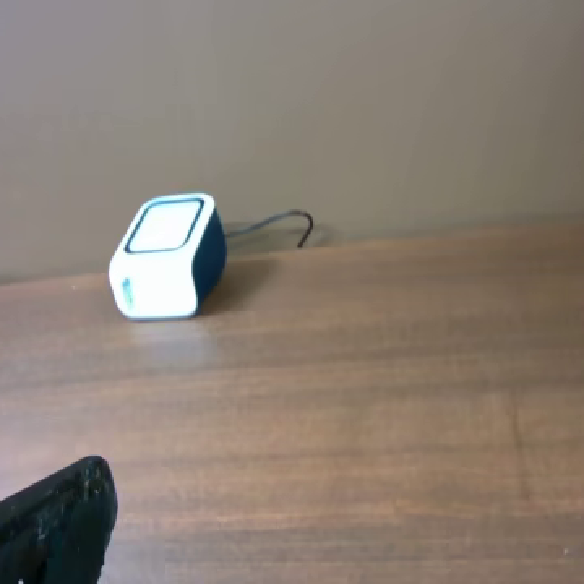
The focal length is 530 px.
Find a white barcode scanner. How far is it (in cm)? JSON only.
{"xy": [169, 257], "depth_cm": 50.2}
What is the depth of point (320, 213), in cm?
62.5
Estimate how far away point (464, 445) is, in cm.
32.6
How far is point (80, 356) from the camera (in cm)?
48.3
